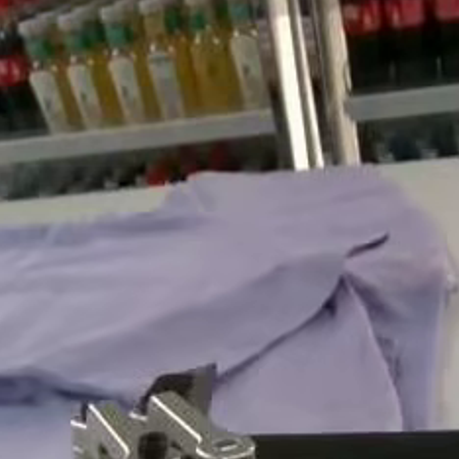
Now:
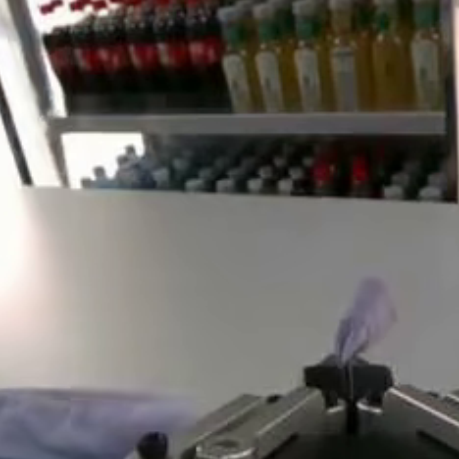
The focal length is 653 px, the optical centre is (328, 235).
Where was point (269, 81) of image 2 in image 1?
[85, 96]
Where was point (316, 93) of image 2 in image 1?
[138, 103]
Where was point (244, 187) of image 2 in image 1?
hidden
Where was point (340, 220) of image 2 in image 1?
[158, 208]
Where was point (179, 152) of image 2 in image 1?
out of view
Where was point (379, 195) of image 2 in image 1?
hidden
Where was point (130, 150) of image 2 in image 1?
out of view
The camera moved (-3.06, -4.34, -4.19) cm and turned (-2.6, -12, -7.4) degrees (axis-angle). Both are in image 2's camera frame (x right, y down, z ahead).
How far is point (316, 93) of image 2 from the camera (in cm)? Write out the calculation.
Same point in image 1: (138, 103)
Lens distortion: small
Without the rotation = (138, 103) rotated by (2.6, 12, 7.4) degrees = (298, 63)
Disparity in y = 63 - 93 = -30 px
Pixels from centre = 63 - 235 = -172 px
Depth = (focal length * move down - pixels from centre * move ahead) / disparity = (653 * (-4.34) - (-172) * (-4.19)) / (-30) = (-2834.02 - 720.68) / (-30) = -3554.7 / (-30) = 118.5 cm
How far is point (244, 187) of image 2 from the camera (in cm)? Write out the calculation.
Same point in image 1: hidden, so can't triangulate
Estimated depth ≈ 136.6 cm
